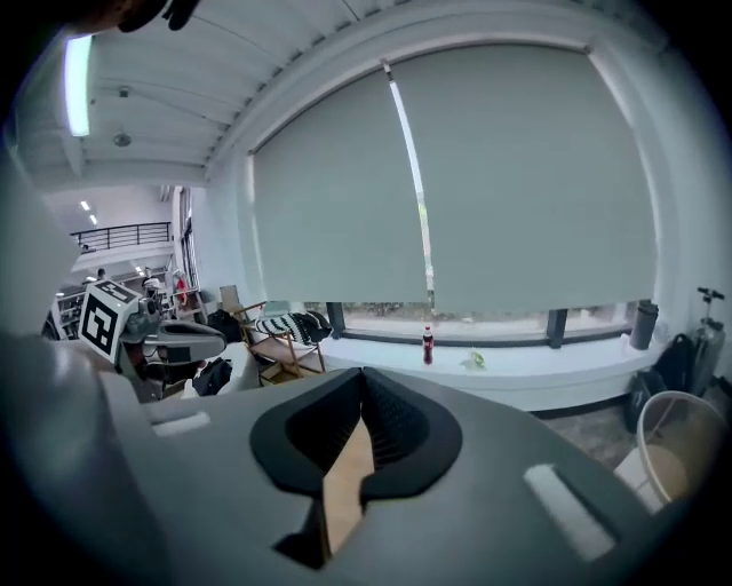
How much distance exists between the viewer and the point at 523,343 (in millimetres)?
869

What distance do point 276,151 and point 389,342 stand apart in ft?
6.799

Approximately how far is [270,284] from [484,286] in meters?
1.894

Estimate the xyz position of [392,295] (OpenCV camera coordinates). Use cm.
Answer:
(17.3, 6.3, 113.7)

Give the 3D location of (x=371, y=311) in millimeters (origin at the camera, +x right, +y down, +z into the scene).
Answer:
(36, 214, 1432)

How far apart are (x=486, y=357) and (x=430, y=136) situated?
1.386m

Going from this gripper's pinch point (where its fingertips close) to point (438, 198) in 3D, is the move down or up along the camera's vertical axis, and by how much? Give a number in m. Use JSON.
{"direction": "up", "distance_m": 0.556}

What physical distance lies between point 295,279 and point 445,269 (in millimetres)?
1244

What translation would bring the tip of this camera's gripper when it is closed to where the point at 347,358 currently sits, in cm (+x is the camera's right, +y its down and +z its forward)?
(-13.5, 46.9, 107.7)

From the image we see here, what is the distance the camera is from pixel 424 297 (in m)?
1.043

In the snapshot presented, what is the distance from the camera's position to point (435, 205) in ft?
2.967

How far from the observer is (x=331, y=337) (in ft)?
5.130

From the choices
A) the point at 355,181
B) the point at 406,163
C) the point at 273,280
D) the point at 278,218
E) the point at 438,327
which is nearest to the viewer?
the point at 406,163

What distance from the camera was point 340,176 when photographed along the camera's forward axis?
1112 mm

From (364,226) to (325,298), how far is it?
658 millimetres

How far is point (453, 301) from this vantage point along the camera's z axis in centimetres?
96.7

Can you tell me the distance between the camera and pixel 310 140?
1.146 m

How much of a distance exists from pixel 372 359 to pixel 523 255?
1.117m

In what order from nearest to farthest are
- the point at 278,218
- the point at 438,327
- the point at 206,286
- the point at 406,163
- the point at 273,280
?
the point at 406,163, the point at 438,327, the point at 278,218, the point at 273,280, the point at 206,286

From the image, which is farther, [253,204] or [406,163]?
[253,204]

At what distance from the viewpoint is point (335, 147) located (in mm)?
1071

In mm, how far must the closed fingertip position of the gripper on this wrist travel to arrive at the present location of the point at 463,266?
987

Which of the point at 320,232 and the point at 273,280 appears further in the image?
the point at 273,280

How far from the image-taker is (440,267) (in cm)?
96.4

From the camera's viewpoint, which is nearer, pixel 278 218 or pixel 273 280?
pixel 278 218

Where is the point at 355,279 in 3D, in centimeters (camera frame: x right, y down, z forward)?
(-8.4, -4.7, 123.4)

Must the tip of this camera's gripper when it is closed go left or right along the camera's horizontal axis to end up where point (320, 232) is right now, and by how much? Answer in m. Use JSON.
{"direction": "left", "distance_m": 0.350}
